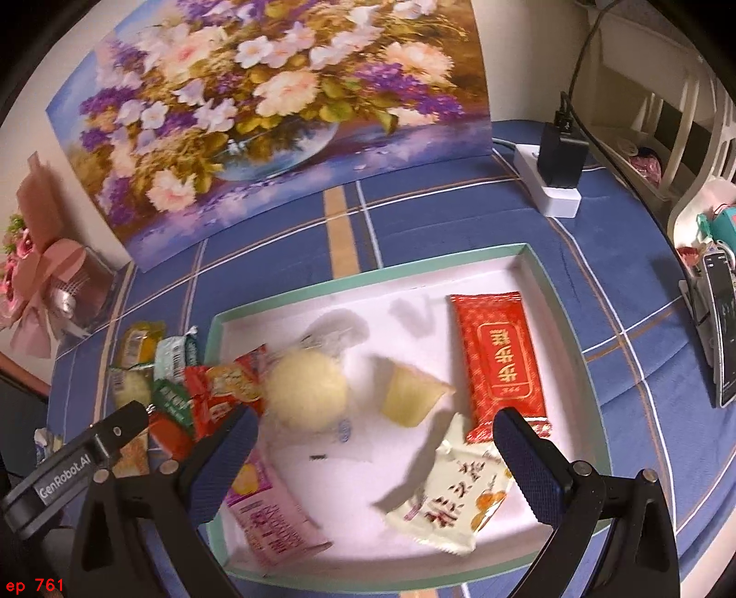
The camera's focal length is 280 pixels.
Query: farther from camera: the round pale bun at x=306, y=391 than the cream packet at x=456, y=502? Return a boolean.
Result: true
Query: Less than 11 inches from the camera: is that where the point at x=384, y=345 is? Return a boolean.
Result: true
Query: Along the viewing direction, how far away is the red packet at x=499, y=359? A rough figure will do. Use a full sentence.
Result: The camera's distance to the red packet at x=499, y=359 comes out to 7 inches.
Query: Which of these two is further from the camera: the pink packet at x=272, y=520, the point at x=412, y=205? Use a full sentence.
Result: Between the pink packet at x=272, y=520 and the point at x=412, y=205, the one lying at greater depth is the point at x=412, y=205.
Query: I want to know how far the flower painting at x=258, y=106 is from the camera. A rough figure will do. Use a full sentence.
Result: The camera's distance to the flower painting at x=258, y=106 comes out to 9 inches.
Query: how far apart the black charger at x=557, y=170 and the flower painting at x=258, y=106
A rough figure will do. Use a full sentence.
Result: distance from the black charger at x=557, y=170 to the flower painting at x=258, y=106 is roughly 13 inches
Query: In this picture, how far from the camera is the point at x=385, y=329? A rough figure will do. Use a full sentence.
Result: From where the picture was taken, the point at x=385, y=329 is about 9 inches away.
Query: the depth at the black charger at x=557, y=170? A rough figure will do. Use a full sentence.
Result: The distance from the camera to the black charger at x=557, y=170 is 8 inches.
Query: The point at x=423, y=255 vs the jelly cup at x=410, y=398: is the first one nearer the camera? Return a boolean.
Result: false
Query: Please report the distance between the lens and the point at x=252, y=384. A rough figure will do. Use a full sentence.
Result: The picture puts the point at x=252, y=384 at a depth of 8 inches.
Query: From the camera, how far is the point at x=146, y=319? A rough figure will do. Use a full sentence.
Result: From where the picture was taken, the point at x=146, y=319 is about 12 inches away.
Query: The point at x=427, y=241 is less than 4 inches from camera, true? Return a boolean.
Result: false
